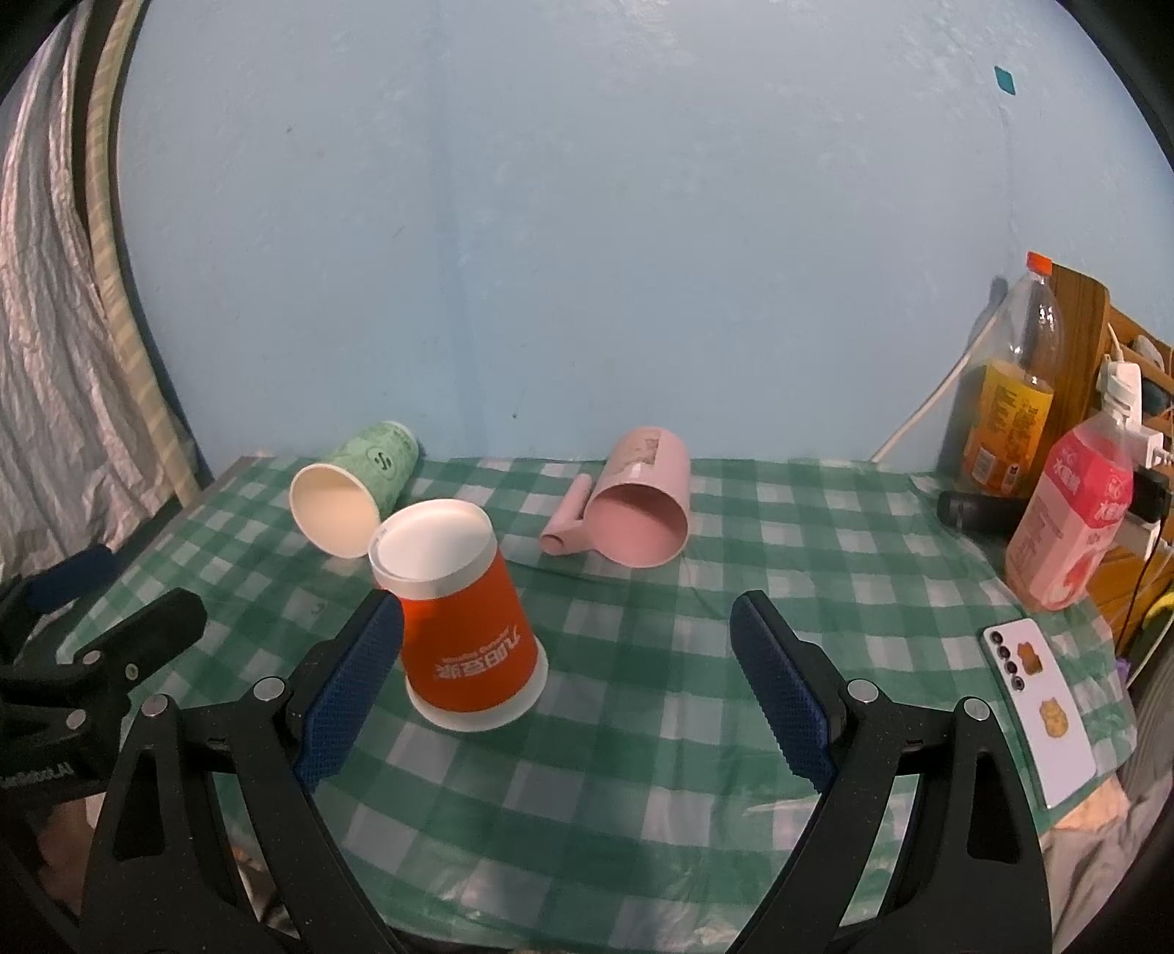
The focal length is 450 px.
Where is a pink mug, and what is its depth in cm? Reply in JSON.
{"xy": [633, 518], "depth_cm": 34.8}
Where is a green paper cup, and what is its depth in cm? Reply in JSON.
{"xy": [340, 498], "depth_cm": 37.0}
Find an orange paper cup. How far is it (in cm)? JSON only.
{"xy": [475, 660], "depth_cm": 19.9}
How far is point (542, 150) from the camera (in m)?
0.304
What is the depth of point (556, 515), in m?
0.354
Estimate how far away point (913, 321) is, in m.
0.321
